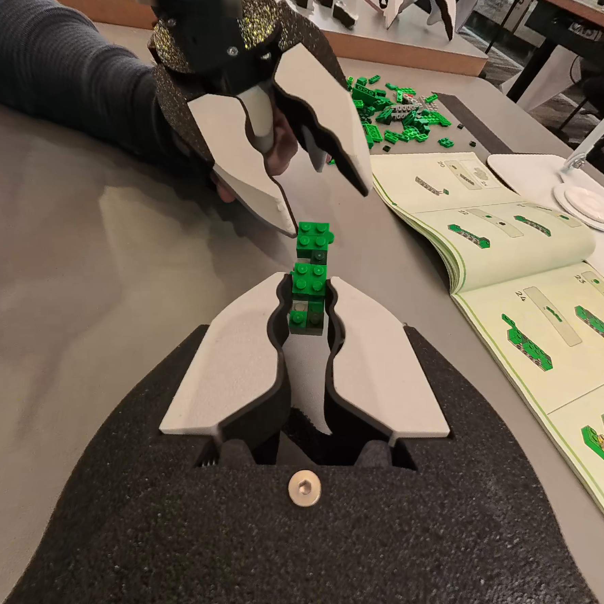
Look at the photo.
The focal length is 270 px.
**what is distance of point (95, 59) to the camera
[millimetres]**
~209 millimetres

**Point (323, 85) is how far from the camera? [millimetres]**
~146 millimetres

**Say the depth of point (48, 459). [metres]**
~0.125 metres

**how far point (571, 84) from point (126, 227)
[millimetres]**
~2865 millimetres

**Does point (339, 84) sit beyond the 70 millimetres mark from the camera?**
Yes

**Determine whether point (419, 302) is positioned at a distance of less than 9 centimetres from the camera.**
No

